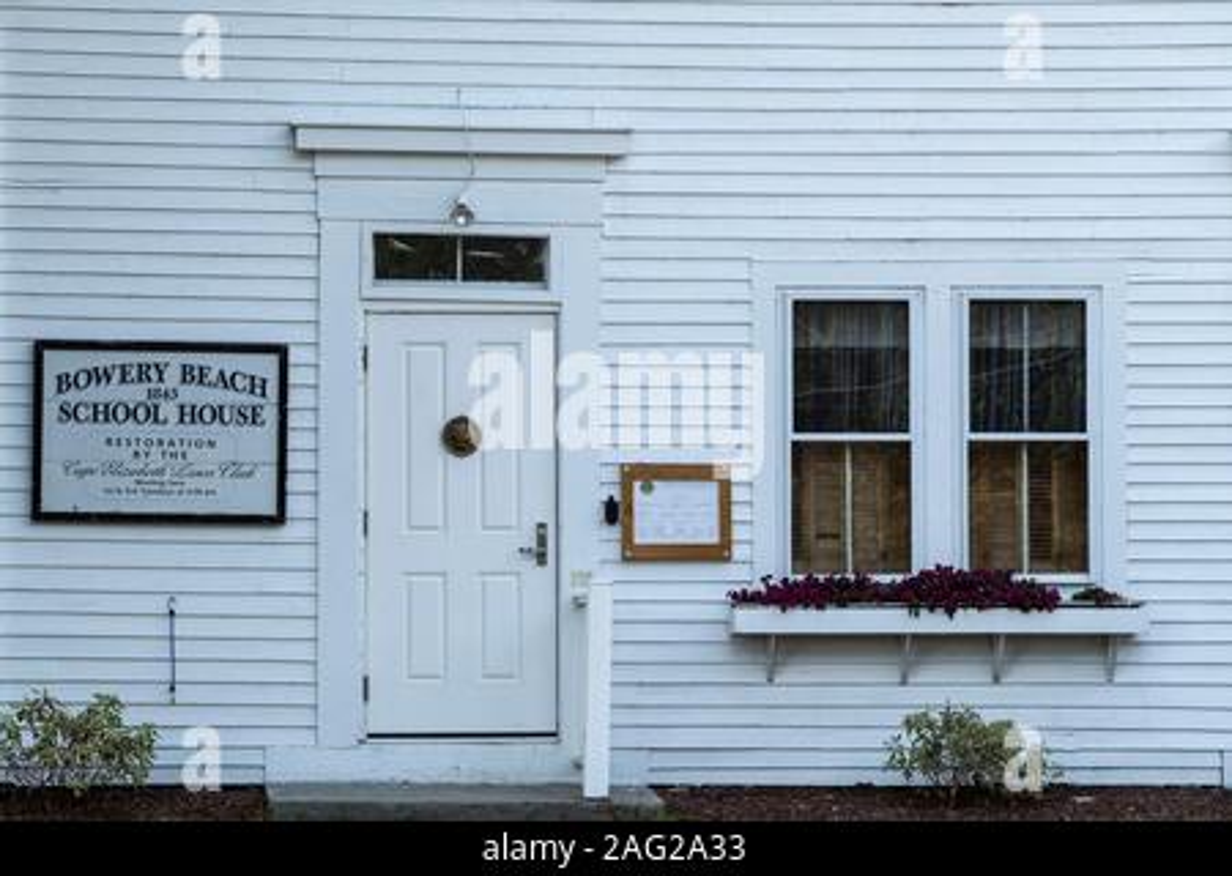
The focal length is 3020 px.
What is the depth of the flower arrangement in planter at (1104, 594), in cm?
1521.1
